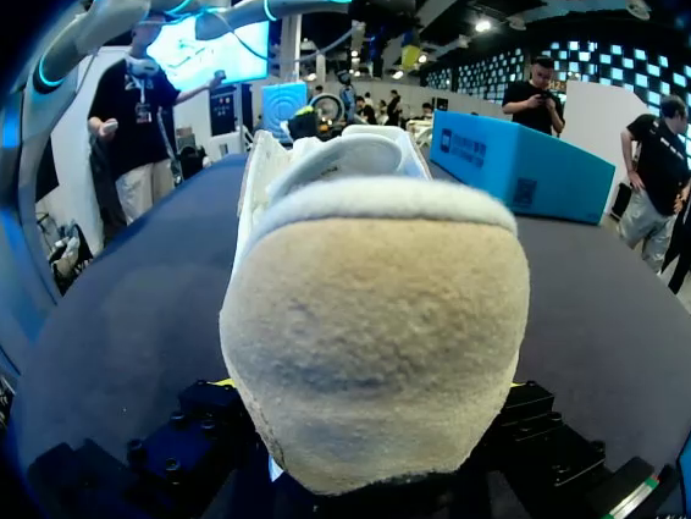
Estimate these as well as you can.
the spot at (178, 323) distance to camera (centimeters) = 16.5
the spot at (164, 319)-to-spot at (292, 134) depth gap (centimeters) = 225.4
the spot at (164, 319) / the spot at (493, 133) distance (centimeters) = 48.3
the spot at (493, 133) distance to camera (centimeters) = 32.6
